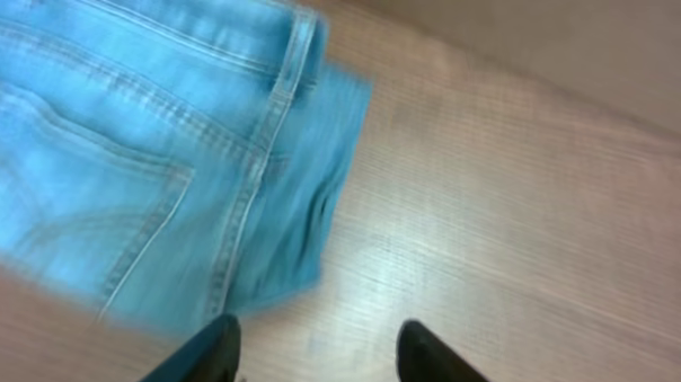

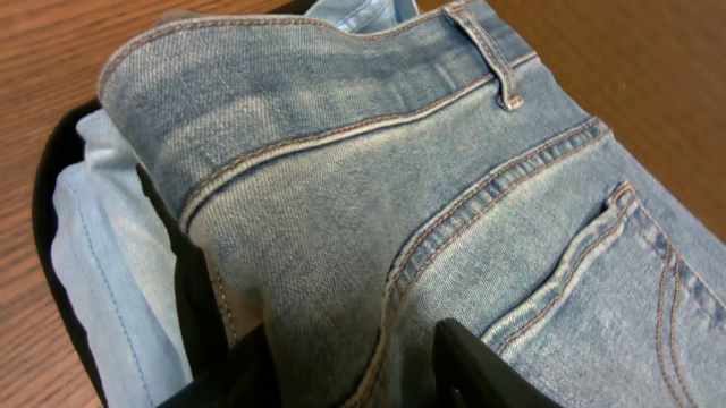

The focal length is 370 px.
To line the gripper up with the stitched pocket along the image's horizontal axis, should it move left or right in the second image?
Right.
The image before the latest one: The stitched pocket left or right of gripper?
Left.
